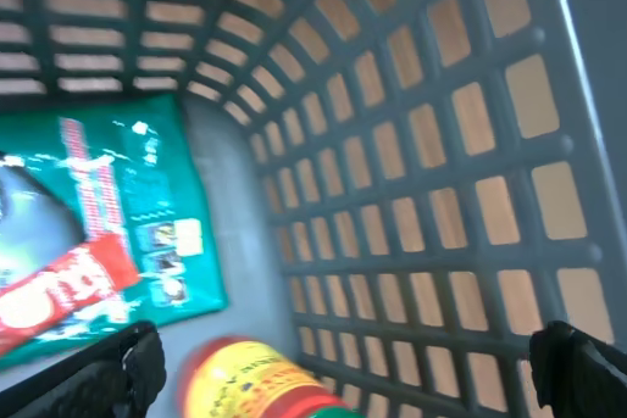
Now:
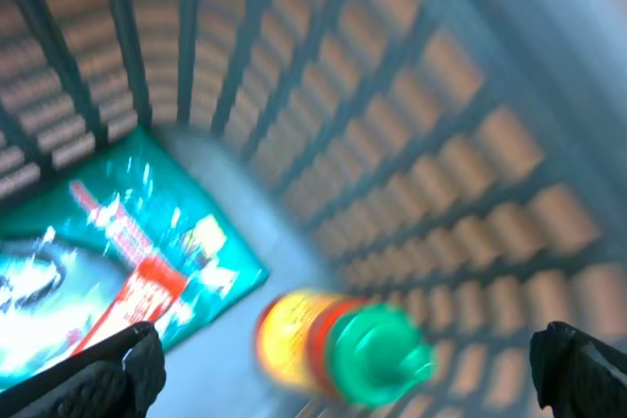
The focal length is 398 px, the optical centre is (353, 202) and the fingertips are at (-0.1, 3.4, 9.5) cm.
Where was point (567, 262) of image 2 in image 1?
out of view
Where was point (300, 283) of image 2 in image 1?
[254, 327]
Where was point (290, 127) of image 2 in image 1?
[331, 167]
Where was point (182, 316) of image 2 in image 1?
[113, 315]
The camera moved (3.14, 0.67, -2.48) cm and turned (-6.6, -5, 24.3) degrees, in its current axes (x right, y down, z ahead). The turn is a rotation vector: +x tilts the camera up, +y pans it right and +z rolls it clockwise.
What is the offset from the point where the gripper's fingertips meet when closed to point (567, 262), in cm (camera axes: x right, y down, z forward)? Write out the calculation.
Match in image 1: out of view, so can't triangulate
Depth by eye ≈ 15.3 cm
Right of the camera = (x − centre x) × depth / focal length = (567 − 353) × 15.3 / 398 = 8.2 cm
Down from the camera = (y − centre y) × depth / focal length = (262 − 202) × 15.3 / 398 = 2.3 cm
Offset = (right, down, depth) − fingertips = (8.2, 2.3, 15.3) − (-0.1, 3.4, 9.5) = (8.3, -1.1, 5.8) cm
Would the fingertips close on that exact spot? no
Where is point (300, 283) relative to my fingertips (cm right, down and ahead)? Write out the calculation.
Match in image 1: (254, 327)
Lens distortion: small
With the camera's turn undone = (254, 327) rotated by (6.6, 5, -24.3) degrees = (340, 299)
Disparity in x = 340 − 300 = 40 px
Pixels from centre = 340 − 353 = -13 px
Depth = (focal length × move right − pixels from centre × move ahead) / disparity = (398 × 3.14 − (-13) × (-2.48)) / 40 = (1249.72 − 32.24) / 40 = 1217.48 / 40 = 30.4 cm
Right of the camera = (x − centre x) × depth / focal length = (300 − 353) × 30.4 / 398 = -4.0 cm
Down from the camera = (y − centre y) × depth / focal length = (283 − 202) × 30.4 / 398 = 6.2 cm
Offset = (right, down, depth) − fingertips = (-4.0, 6.2, 30.4) − (-0.1, 3.4, 9.5) = (-3.9, 2.8, 20.9) cm
Would the fingertips close on that exact spot? no
